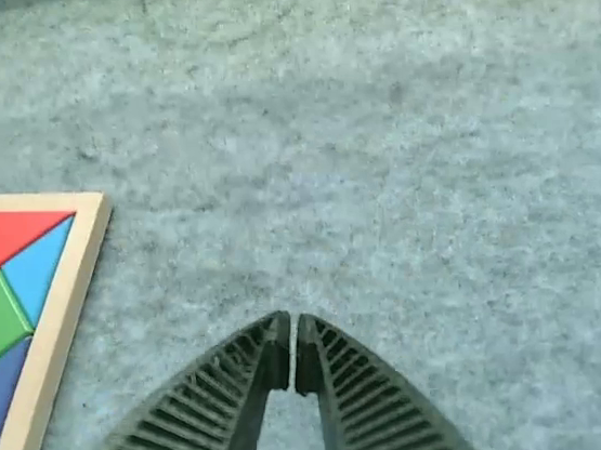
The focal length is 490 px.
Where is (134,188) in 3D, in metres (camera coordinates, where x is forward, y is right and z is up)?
(0.215, -0.072, 0.016)

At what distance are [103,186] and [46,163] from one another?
36 millimetres

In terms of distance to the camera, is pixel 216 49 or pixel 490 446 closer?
pixel 490 446

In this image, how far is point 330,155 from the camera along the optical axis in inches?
8.08

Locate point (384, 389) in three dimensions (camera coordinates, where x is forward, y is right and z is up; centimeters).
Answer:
(9.7, 1.7, -3.3)

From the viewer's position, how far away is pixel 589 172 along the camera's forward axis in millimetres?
179

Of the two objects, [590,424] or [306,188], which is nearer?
[590,424]

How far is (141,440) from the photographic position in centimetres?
8.4

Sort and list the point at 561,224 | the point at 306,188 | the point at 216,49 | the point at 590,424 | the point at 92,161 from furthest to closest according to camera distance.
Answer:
the point at 216,49, the point at 92,161, the point at 306,188, the point at 561,224, the point at 590,424

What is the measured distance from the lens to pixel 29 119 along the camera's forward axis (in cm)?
25.1

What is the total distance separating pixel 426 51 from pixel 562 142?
75 millimetres

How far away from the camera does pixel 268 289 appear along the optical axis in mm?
179

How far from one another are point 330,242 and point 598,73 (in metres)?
0.135

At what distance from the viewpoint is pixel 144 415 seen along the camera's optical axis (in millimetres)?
89

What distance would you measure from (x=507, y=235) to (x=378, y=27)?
125 millimetres

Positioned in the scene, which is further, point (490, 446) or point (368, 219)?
point (368, 219)

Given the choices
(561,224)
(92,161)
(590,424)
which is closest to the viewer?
(590,424)

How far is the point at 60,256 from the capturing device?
0.638ft

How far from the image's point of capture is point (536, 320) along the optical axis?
0.514 ft

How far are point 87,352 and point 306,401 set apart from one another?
84mm

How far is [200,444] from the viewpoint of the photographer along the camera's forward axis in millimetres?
84

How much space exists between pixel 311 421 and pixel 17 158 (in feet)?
0.612

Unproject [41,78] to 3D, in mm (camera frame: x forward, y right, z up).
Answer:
(266, -137, 78)
